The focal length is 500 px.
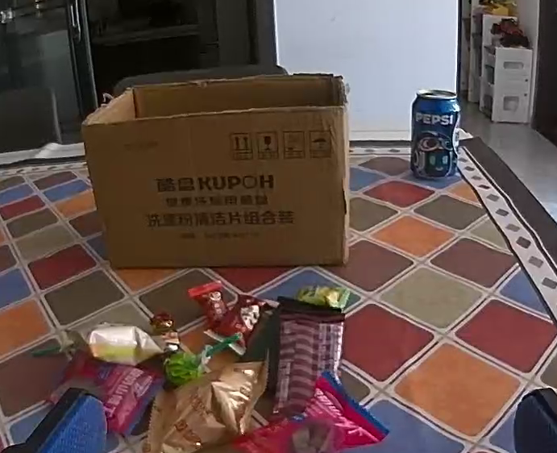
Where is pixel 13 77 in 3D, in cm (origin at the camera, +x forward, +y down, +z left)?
(179.4, -62.1, 110.8)

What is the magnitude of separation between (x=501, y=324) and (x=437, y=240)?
0.14 m

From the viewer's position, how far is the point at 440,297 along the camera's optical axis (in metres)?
0.39

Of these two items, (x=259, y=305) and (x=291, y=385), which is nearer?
(x=291, y=385)

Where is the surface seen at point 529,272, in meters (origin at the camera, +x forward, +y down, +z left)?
(0.414, 0.042, -0.230)

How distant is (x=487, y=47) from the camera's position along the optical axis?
347.8 cm

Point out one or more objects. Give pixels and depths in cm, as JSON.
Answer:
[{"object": "snacks", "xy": [226, 380], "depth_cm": 27.5}]

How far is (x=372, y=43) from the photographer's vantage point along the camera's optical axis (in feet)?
4.95

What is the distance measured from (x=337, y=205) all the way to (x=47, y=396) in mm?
279

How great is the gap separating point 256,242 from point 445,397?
8.59 inches

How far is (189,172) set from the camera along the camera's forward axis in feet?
1.36

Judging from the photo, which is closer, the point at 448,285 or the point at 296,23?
the point at 448,285

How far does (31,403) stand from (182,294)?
0.542 feet

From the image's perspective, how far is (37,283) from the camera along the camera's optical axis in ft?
1.51

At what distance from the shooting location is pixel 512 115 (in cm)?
343.2

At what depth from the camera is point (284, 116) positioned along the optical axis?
0.39 m

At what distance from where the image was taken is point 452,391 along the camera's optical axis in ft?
0.98

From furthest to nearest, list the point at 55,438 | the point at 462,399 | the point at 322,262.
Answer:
the point at 322,262 > the point at 462,399 > the point at 55,438
